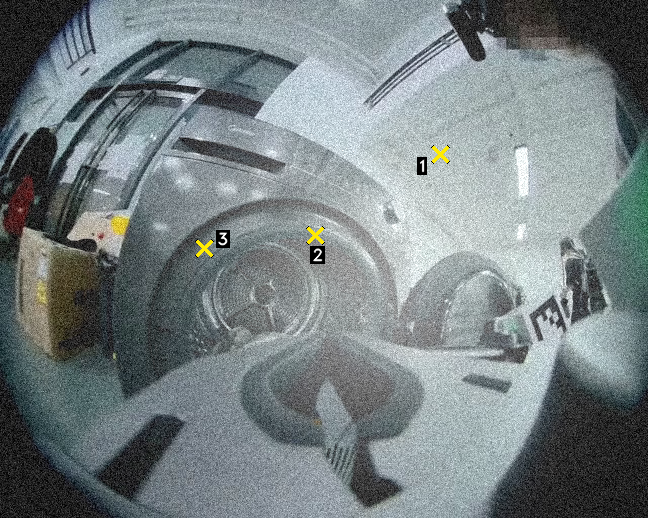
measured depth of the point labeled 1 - 1.70 m
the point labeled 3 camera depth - 0.17 m
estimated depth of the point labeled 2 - 0.26 m
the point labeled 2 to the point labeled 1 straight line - 2.74 m
